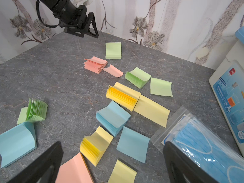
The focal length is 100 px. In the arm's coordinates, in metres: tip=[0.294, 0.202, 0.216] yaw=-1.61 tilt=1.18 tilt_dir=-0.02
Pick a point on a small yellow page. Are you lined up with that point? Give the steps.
Small yellow page: at (121, 173)
Going straight down, the gripper lands at: (116, 170)
Error right in the picture ≈ 0.014 m
Error up in the picture ≈ -0.005 m
Picture right, in the arm's axes = (cos(yaw), sin(yaw)) = (cos(-1.61), sin(-1.61)) = (-0.039, -0.999)
Picture up, in the arm's axes = (-sin(yaw), cos(yaw)) = (0.999, -0.039)
Move = error right · picture right + error up · picture up = 0.014 · (-0.039, -0.999) + (-0.005) · (0.999, -0.039) = (-0.006, -0.014) m
Target = tip + move = (0.294, 0.202) + (-0.006, -0.014) = (0.288, 0.188) m
Length of the move = √((-0.006)² + (-0.014)²) = 0.015 m
Lined up (within 0.02 m)? 0.015 < 0.02, so yes
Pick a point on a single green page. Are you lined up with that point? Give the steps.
Single green page: at (161, 87)
Going straight down, the gripper lands at: (116, 170)
Error right in the picture ≈ 0.178 m
Error up in the picture ≈ 0.246 m
Picture right, in the arm's axes = (cos(yaw), sin(yaw)) = (cos(-1.61), sin(-1.61)) = (-0.039, -0.999)
Picture up, in the arm's axes = (-sin(yaw), cos(yaw)) = (0.999, -0.039)
Move = error right · picture right + error up · picture up = 0.178 · (-0.039, -0.999) + 0.246 · (0.999, -0.039) = (0.239, -0.187) m
Target = tip + move = (0.294, 0.202) + (0.239, -0.187) = (0.533, 0.015) m
Length of the move = √(0.239² + (-0.187)²) = 0.303 m
Lined up (within 0.02 m)? 0.303 ≥ 0.02, so no
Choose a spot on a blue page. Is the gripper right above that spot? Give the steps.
Blue page: at (133, 144)
Going straight down, the gripper lands at: (116, 170)
Error right in the picture ≈ 0.048 m
Error up in the picture ≈ 0.056 m
Picture right, in the arm's axes = (cos(yaw), sin(yaw)) = (cos(-1.61), sin(-1.61)) = (-0.039, -0.999)
Picture up, in the arm's axes = (-sin(yaw), cos(yaw)) = (0.999, -0.039)
Move = error right · picture right + error up · picture up = 0.048 · (-0.039, -0.999) + 0.056 · (0.999, -0.039) = (0.054, -0.050) m
Target = tip + move = (0.294, 0.202) + (0.054, -0.050) = (0.348, 0.152) m
Length of the move = √(0.054² + (-0.050)²) = 0.074 m
Lined up (within 0.02 m)? 0.074 ≥ 0.02, so no
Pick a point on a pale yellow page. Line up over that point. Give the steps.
Pale yellow page: at (152, 110)
Going straight down, the gripper lands at: (116, 170)
Error right in the picture ≈ 0.122 m
Error up in the picture ≈ 0.154 m
Picture right, in the arm's axes = (cos(yaw), sin(yaw)) = (cos(-1.61), sin(-1.61)) = (-0.039, -0.999)
Picture up, in the arm's axes = (-sin(yaw), cos(yaw)) = (0.999, -0.039)
Move = error right · picture right + error up · picture up = 0.122 · (-0.039, -0.999) + 0.154 · (0.999, -0.039) = (0.149, -0.128) m
Target = tip + move = (0.294, 0.202) + (0.149, -0.128) = (0.443, 0.074) m
Length of the move = √(0.149² + (-0.128)²) = 0.196 m
Lined up before moving (within 0.02 m)? 0.196 ≥ 0.02, so no
